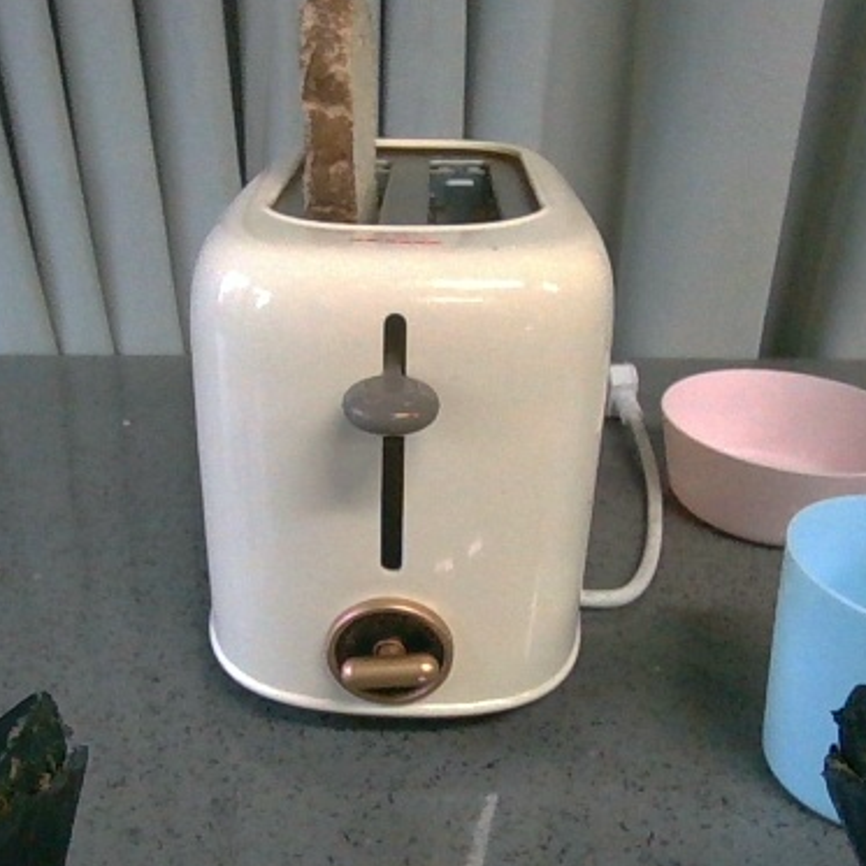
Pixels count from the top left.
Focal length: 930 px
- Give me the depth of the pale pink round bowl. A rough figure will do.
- 0.47 m
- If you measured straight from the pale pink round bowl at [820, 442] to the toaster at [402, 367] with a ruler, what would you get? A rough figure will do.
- 0.32 m
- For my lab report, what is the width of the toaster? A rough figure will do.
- 0.12 m
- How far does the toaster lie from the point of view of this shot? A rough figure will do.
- 0.25 m
